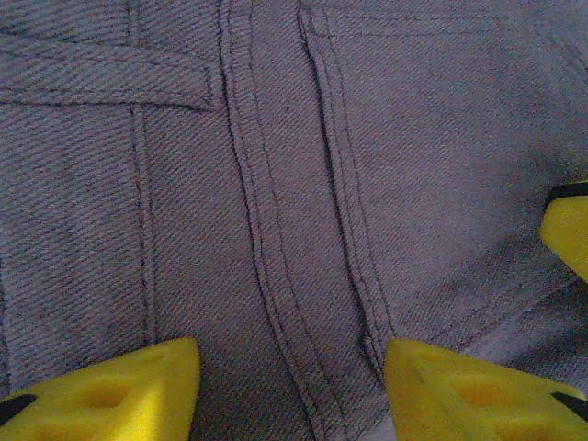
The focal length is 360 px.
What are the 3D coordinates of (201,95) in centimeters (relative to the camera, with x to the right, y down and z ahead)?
(-2.2, -3.2, 9.1)

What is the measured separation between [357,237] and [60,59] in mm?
86

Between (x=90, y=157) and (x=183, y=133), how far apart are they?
22 mm

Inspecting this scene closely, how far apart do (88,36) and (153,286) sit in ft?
0.196

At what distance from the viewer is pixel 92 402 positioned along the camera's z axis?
0.068 metres

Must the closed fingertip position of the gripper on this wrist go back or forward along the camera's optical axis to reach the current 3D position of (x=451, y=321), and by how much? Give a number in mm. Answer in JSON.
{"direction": "forward", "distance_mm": 27}

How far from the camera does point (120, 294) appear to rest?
0.081 m

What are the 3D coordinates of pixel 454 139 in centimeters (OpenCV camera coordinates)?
(6.0, -3.0, 13.1)

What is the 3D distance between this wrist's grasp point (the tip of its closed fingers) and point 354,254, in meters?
0.034

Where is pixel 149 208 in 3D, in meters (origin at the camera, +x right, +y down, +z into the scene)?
(-0.033, -0.003, 0.085)

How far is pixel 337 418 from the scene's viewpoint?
0.098m

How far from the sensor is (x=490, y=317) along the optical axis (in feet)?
0.408

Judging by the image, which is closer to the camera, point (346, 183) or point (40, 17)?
point (40, 17)

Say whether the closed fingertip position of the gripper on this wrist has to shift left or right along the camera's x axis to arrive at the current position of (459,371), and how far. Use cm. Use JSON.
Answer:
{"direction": "right", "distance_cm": 3.3}

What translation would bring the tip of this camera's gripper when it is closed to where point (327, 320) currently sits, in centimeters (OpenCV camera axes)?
(1.0, -0.7, 0.9)

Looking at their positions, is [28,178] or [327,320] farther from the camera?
[327,320]

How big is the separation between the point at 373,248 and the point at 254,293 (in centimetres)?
3.9

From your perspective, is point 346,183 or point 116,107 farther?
point 346,183

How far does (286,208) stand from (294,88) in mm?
36

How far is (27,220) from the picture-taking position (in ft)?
0.248

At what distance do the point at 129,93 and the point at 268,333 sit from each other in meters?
0.068

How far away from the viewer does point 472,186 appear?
0.131 metres

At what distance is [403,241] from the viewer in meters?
0.115

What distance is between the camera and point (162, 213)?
0.285 ft

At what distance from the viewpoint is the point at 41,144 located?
0.257ft
